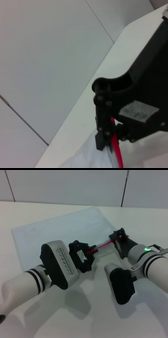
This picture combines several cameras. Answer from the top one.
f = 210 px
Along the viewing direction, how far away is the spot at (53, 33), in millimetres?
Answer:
The camera is 469 millimetres from the spot at (53, 33).
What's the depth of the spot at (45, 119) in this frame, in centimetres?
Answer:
It's roughly 41.9 centimetres from the lens.
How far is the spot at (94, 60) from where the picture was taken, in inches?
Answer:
It's roughly 22.2 inches from the lens.
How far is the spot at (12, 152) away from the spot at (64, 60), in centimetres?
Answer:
Best guess: 22.2 centimetres.
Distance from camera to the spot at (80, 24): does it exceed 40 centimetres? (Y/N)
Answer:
Y
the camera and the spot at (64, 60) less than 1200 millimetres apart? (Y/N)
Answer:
Y
